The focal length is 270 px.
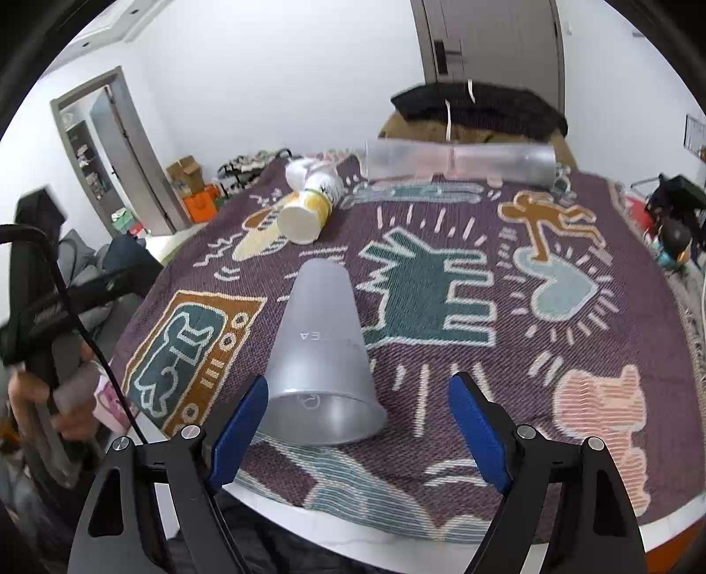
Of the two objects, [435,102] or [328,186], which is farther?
[435,102]

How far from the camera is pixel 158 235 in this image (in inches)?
103.93

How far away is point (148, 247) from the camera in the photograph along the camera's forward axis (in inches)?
97.83

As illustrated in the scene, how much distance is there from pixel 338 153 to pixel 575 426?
2.027ft

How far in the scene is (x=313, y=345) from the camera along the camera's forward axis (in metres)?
0.16

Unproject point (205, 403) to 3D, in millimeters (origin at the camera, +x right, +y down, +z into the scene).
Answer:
(-152, 101, 230)

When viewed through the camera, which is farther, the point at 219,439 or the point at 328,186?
the point at 328,186

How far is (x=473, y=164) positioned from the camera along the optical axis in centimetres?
41.5

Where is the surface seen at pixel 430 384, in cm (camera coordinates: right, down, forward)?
(5.9, 6.6, 20.8)

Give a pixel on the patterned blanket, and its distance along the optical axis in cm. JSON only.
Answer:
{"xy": [441, 287], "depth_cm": 27.2}

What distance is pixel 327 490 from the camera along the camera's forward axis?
16.2 cm

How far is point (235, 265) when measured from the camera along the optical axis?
375mm

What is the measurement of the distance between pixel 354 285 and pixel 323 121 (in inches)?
70.60

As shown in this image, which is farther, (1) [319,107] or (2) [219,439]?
(1) [319,107]

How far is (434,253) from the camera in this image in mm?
308

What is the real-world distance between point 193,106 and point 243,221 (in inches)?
86.91

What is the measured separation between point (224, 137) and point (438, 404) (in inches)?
96.81

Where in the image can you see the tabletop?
(666, 527)

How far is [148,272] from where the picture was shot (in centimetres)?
117.3
